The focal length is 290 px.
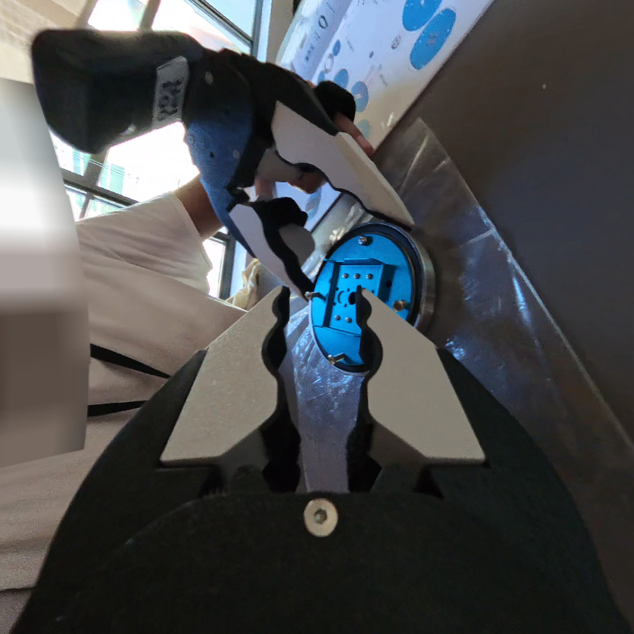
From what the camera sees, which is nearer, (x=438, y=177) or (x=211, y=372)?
(x=211, y=372)

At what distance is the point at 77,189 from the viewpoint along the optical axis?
6.418ft

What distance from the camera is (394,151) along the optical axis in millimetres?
197

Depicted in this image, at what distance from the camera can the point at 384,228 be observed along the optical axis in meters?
0.165

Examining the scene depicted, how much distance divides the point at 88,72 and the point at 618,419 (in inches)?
8.99

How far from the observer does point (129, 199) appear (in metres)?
2.085

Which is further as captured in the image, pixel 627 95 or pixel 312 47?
pixel 312 47

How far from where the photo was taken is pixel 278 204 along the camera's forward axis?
0.223 metres

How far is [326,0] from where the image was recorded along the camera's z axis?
32.1 centimetres

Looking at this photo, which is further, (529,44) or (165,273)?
(165,273)

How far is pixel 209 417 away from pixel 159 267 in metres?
0.407

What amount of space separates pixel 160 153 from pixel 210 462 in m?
2.895

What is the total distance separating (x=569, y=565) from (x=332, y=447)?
0.152m

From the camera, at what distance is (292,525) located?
0.158 feet

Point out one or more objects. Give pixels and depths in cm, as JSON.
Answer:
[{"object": "white shirt", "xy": [140, 260], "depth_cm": 40.3}]

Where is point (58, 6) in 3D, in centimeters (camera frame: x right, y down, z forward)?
(-168.6, -202.4, 194.7)

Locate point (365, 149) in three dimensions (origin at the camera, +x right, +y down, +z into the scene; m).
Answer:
(0.031, -0.106, 0.181)

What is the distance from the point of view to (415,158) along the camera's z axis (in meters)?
0.179
